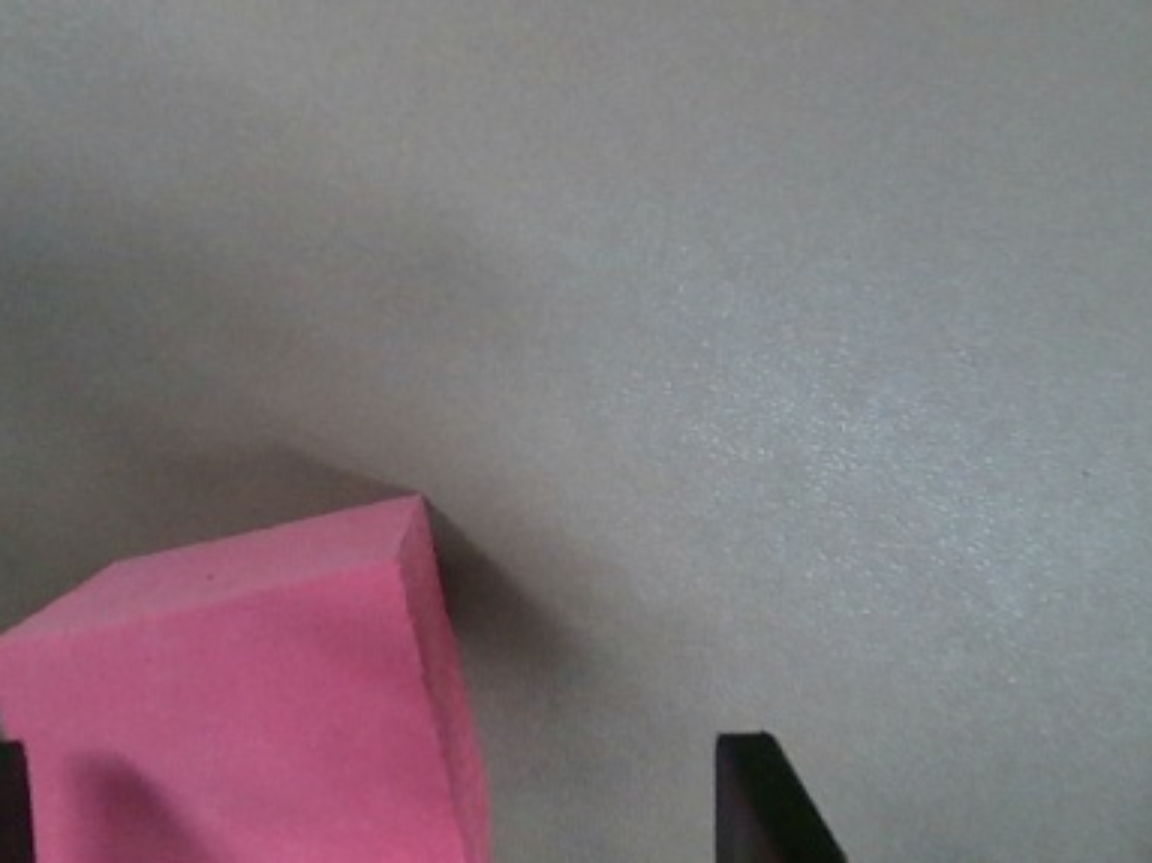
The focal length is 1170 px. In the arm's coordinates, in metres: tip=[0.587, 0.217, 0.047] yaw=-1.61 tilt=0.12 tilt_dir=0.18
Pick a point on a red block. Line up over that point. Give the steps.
Red block: pixel (257, 810)
Where the gripper would land: (375, 753)
Gap right in the picture: about -0.016 m
Gap up in the picture: about -0.005 m
Picture right, in the arm's axes = (cos(yaw), sin(yaw)) = (cos(-1.61), sin(-1.61)) = (-0.039, -0.999)
Picture up, in the arm's axes = (-sin(yaw), cos(yaw)) = (0.999, -0.039)
Move = gap right * picture right + gap up * picture up = -0.016 * (-0.039, -0.999) + (-0.005) * (0.999, -0.039) = (-0.004, 0.016) m
New position = tip + move = (0.587, 0.217) + (-0.004, 0.016) = (0.583, 0.233) m
Distance to move = sqrt((-0.004)^2 + 0.016^2) = 0.016 m
Lined up before moving (within 0.02 m)? 0.016 < 0.02, so yes
